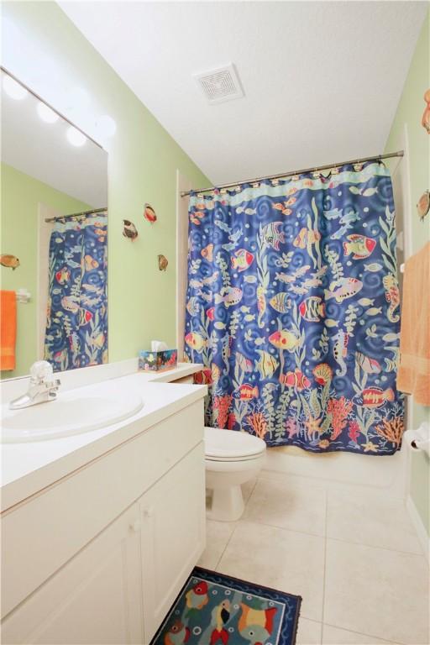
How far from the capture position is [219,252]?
212 cm

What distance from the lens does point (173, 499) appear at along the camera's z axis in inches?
40.2

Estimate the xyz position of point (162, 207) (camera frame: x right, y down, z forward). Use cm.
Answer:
(-35, -77, 201)

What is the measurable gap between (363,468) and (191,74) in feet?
8.17

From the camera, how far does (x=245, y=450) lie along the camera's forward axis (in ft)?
5.06

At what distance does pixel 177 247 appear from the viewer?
2.19m

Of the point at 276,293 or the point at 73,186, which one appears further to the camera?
the point at 276,293

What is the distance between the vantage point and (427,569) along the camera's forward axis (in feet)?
4.16

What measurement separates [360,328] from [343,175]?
951 mm

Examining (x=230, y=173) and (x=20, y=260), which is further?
(x=230, y=173)

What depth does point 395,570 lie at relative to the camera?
4.17ft

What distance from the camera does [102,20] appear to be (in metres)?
1.32

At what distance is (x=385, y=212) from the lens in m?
1.78

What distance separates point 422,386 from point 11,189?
65.3 inches

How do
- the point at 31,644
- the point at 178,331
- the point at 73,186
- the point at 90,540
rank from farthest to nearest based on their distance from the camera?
the point at 178,331 → the point at 73,186 → the point at 90,540 → the point at 31,644

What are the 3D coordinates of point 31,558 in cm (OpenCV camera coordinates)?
(-33, 42, 53)

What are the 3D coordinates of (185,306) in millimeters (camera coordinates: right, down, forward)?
(-227, -125, 2275)

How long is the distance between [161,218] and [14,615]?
190 centimetres

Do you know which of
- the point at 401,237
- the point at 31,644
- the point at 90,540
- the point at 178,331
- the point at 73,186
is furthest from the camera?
the point at 178,331

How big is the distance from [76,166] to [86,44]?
0.60 m

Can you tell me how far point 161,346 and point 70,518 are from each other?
1.19m

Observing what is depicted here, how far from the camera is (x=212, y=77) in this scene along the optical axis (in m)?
1.59
